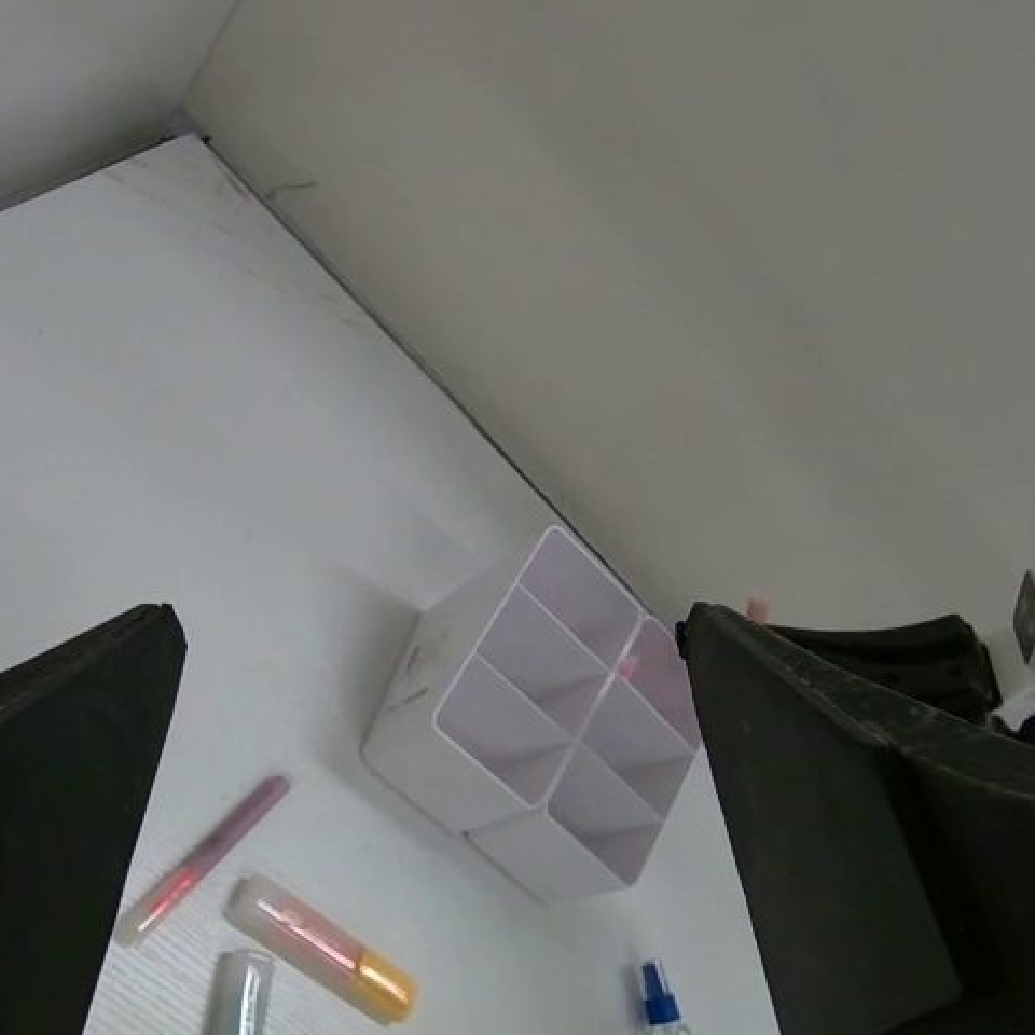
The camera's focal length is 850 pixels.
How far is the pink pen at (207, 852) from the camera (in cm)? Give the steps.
True span ~ 11.6 cm
Edge pixels: (120, 940), (283, 777)
Span in pixels = sqrt((283 - 120)**2 + (940 - 777)**2) = 231 px
Depth = focal length * true span / span in pixels = 850 * 11.6 / 231 = 42.7 cm
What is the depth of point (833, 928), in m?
0.093
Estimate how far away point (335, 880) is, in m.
0.473
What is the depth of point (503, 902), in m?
0.554
